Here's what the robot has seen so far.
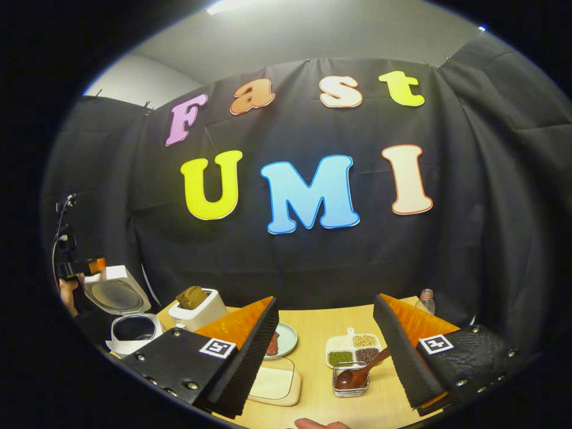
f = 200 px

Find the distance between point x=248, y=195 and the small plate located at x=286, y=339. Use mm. roughly 611 mm
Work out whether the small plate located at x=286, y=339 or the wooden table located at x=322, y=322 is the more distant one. The wooden table, it's more distant.
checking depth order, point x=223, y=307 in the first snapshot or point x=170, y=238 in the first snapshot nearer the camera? Point x=223, y=307 in the first snapshot is the nearer one.
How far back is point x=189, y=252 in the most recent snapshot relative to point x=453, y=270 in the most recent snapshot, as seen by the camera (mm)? 282 mm, approximately.
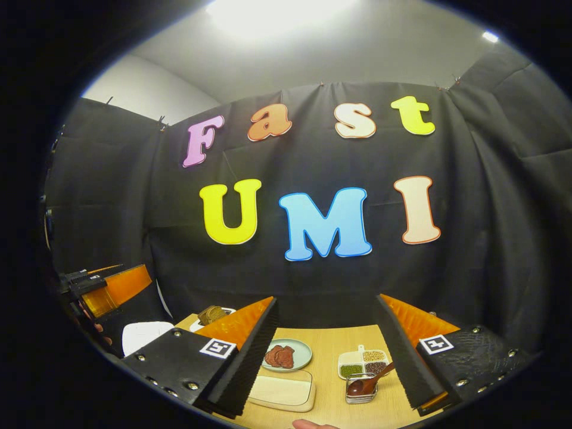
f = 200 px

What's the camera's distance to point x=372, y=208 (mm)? It's about 710 mm away.
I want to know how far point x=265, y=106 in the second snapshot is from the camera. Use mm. I'd say 898 mm.
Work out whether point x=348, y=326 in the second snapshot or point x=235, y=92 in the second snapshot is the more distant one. That would be point x=235, y=92 in the second snapshot.
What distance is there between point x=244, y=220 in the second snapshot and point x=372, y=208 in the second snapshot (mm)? Straight line: 541 mm.
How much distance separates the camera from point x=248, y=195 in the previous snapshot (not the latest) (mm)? I'd estimate 757 mm.
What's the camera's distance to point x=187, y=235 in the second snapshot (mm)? Depth: 891 mm.
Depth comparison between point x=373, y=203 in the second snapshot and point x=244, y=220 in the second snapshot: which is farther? Point x=244, y=220 in the second snapshot, it's more distant.
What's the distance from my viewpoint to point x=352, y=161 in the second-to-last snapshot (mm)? 676 mm from the camera.
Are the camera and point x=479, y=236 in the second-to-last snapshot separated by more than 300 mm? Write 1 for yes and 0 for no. 1
